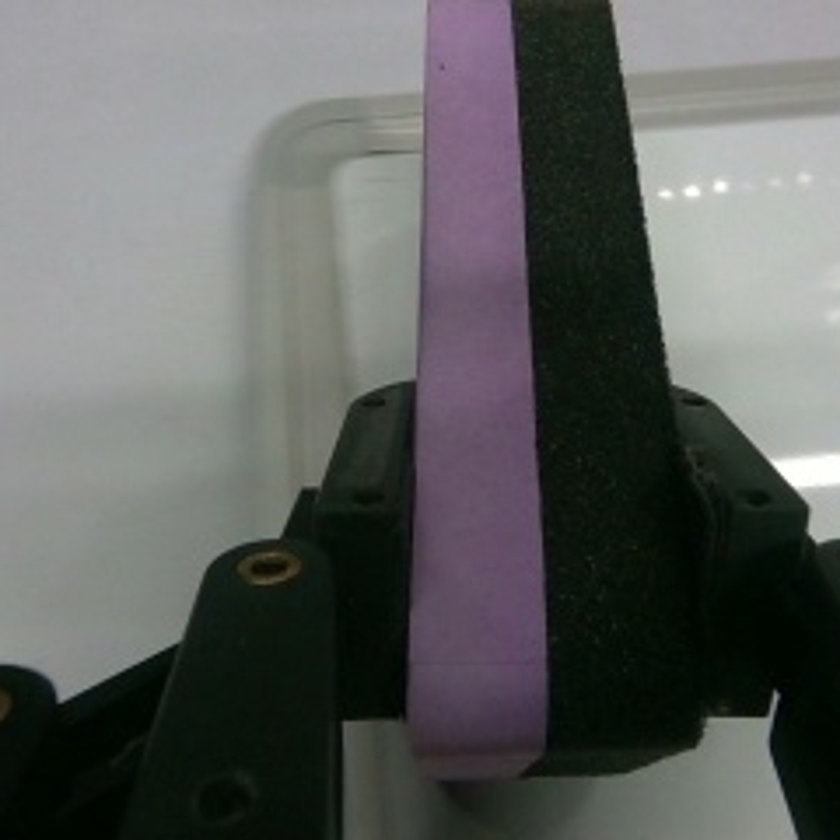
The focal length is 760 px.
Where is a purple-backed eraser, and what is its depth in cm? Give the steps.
Pixel: (477, 610)
Edges: (418, 390), (533, 390)
Size in the image = 533 - 418 = 115 px
Physical size: about 1.1 cm
Distance = focal length * physical size / size in the image = 760 * 1.1 / 115 = 7.3 cm
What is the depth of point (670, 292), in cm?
15.2
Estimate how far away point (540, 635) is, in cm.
6.8
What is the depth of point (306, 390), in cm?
13.9
